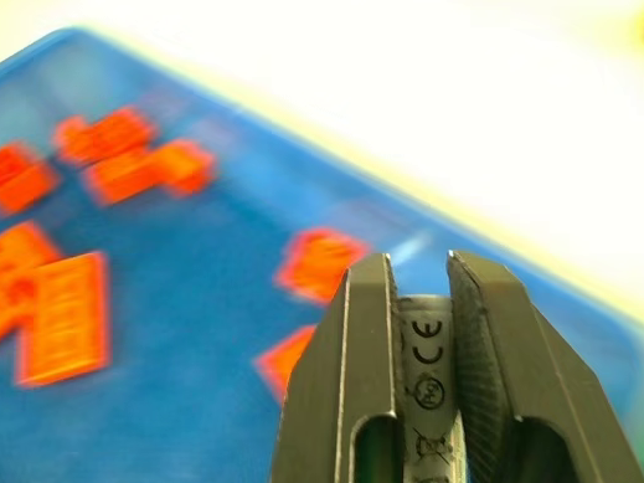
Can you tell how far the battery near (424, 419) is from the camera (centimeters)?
about 8.2 centimeters
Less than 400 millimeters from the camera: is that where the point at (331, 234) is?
yes
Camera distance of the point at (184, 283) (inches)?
about 9.9 inches
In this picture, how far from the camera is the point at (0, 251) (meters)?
about 0.269 meters
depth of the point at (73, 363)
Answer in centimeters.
about 23.2 centimeters
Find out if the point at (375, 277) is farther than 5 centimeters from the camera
yes
